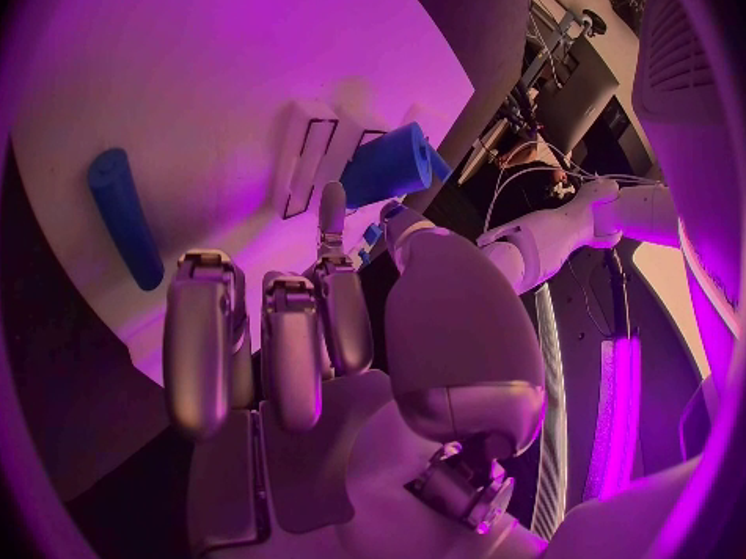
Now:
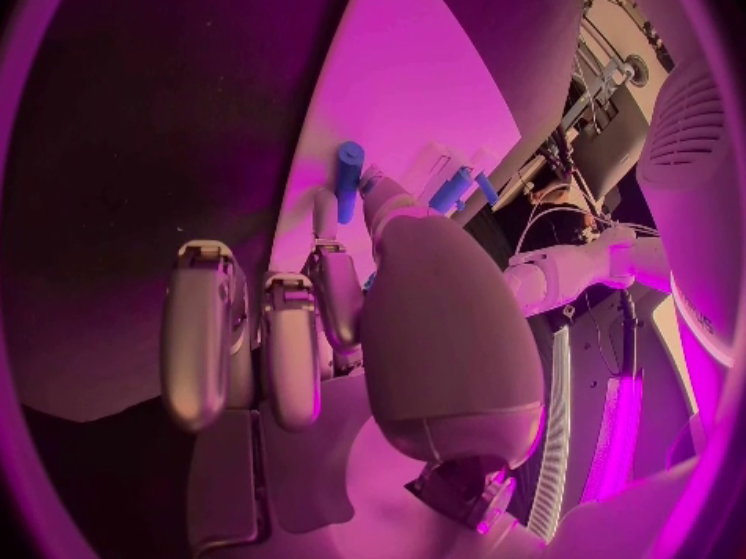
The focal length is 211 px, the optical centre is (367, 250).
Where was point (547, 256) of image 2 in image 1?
[521, 228]
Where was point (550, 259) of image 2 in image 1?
[525, 231]
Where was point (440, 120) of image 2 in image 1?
[294, 57]
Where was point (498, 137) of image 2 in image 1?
[441, 88]
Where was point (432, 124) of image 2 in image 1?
[279, 69]
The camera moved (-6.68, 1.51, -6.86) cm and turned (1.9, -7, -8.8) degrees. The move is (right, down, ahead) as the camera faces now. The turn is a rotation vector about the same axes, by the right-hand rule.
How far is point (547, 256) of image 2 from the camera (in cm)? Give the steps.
In image 1: (521, 228)
Lens distortion: too large to triangulate
Estimated depth ≈ 35.3 cm
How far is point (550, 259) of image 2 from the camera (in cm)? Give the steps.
In image 1: (525, 231)
Lens distortion: too large to triangulate
Estimated depth ≈ 34.7 cm
